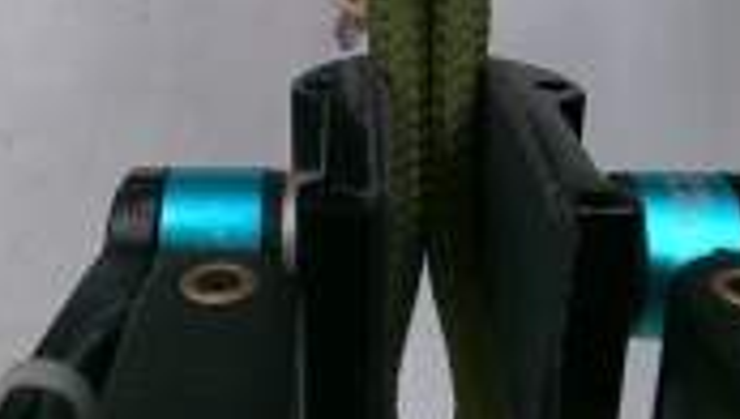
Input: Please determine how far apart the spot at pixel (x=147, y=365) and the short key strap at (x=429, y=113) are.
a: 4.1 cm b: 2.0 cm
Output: a
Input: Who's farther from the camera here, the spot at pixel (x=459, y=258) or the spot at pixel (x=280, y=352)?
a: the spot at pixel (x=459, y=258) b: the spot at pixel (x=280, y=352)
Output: a
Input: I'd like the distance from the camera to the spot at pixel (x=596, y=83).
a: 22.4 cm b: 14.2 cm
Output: a
